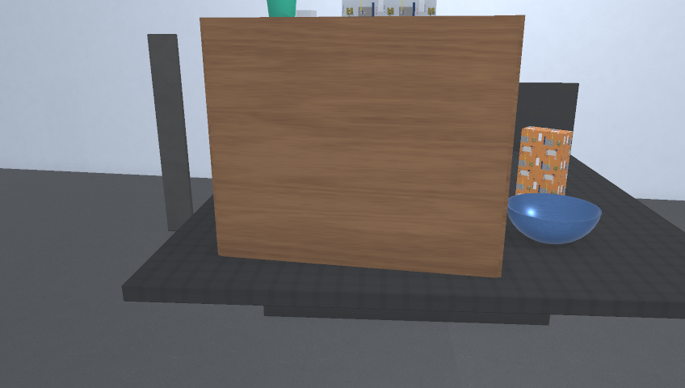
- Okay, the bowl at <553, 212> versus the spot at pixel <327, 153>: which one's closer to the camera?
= spot at pixel <327, 153>
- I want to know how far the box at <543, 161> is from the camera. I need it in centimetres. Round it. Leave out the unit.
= 109
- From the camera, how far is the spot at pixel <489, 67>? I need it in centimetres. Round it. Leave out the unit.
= 77
